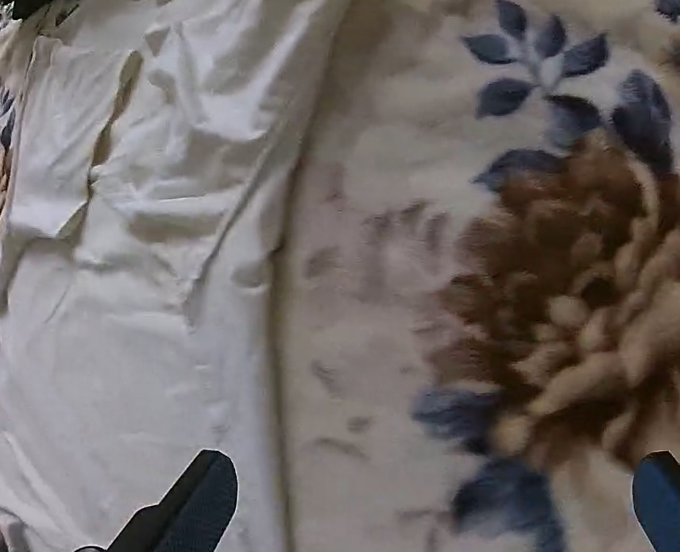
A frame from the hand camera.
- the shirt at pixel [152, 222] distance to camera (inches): 12.4
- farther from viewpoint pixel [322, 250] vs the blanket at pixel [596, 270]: pixel [322, 250]
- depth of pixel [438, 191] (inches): 9.2
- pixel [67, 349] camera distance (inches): 14.1
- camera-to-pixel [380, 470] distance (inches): 9.2
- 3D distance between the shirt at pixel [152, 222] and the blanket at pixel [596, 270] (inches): 10.7
